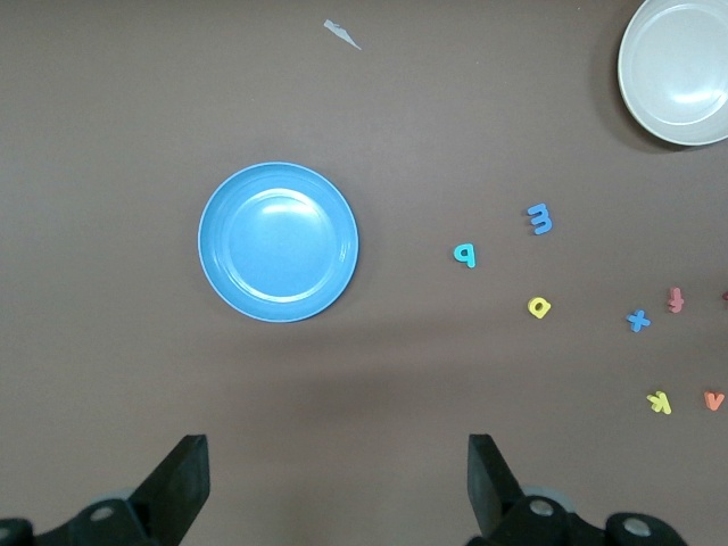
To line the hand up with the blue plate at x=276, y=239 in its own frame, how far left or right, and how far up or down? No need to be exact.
It's 10 cm left and 8 cm up.
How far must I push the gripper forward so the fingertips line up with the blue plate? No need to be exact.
It's 40 cm.
